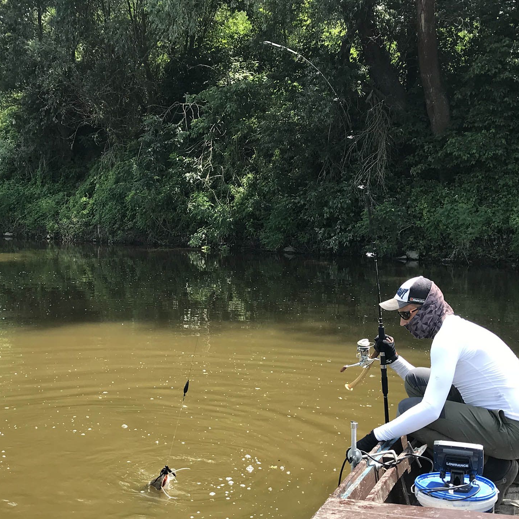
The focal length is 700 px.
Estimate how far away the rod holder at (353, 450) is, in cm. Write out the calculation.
Opposite edges: (353, 420), (353, 468)
True size: about 25.0 cm
Size in the image = 468 - 420 = 48 px
Depth = focal length * true size / size in the image = 700 * 25.0 / 48 = 364.6 cm
